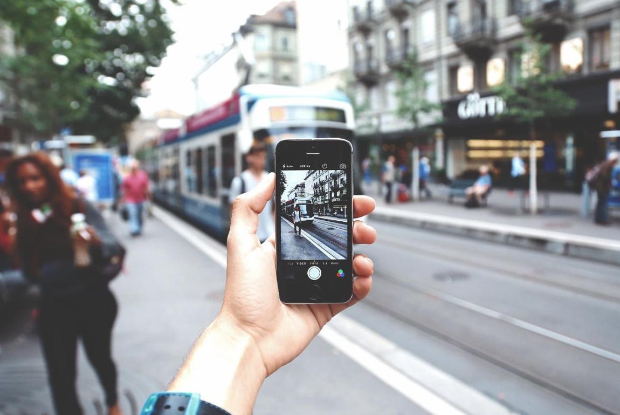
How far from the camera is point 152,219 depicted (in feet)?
54.9

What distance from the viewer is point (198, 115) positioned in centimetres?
1125

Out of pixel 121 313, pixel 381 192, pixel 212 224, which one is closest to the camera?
pixel 121 313

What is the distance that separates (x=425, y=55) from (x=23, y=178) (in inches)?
700

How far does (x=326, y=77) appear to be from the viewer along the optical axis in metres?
5.65

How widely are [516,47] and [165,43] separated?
16867 mm

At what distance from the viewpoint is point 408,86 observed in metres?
21.4

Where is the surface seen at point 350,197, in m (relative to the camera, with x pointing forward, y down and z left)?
(1.33, -0.03, -0.11)

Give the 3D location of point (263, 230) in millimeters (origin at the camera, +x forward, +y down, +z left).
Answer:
(4165, 189, 389)

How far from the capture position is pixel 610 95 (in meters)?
15.5

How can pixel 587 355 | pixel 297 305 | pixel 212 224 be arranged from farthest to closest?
pixel 212 224 > pixel 587 355 > pixel 297 305

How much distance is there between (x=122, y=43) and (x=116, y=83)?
2.44 metres

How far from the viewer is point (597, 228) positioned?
36.0 feet

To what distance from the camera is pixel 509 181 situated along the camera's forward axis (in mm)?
22619

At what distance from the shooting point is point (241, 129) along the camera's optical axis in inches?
277

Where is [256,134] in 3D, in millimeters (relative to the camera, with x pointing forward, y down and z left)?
(5040, -741, 536)

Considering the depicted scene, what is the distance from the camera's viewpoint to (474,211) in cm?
1568

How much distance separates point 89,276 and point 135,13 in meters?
23.5

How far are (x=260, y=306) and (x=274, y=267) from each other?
12cm

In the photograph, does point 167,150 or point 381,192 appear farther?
point 381,192

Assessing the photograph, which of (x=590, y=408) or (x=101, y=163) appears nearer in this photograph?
(x=590, y=408)

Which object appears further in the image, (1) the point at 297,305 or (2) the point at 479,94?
(2) the point at 479,94

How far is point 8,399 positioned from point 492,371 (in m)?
4.09
